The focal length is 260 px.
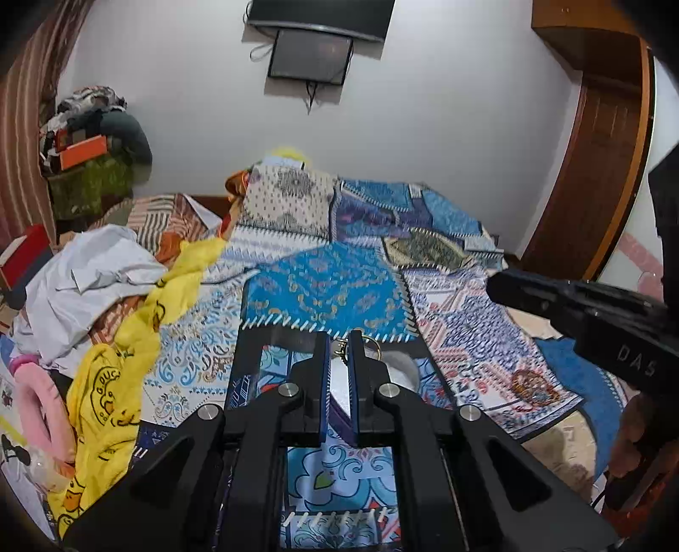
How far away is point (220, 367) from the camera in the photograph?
0.800ft

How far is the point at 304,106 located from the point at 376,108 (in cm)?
40.3

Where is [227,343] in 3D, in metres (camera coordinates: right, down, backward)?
(-0.126, 0.078, -0.265)

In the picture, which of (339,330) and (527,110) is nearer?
(339,330)

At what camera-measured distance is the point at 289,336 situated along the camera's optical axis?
0.883ft

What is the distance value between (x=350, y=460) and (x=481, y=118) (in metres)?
1.894

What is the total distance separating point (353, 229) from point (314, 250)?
27.5 centimetres

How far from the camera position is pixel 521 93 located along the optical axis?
46.74 inches

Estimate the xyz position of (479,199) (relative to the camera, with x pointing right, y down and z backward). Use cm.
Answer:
(103.7, -55.7, -170.0)

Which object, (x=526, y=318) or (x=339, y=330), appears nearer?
(x=339, y=330)

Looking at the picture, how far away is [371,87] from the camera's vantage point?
1175 mm

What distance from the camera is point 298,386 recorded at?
0.258 ft

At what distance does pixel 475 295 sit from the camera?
1.143ft

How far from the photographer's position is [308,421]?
2.72 inches

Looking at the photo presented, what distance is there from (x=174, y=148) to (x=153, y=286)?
1.174m

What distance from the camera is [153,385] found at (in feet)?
0.710

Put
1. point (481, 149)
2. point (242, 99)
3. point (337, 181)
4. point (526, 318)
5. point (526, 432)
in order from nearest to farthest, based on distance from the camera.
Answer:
1. point (526, 432)
2. point (526, 318)
3. point (337, 181)
4. point (242, 99)
5. point (481, 149)

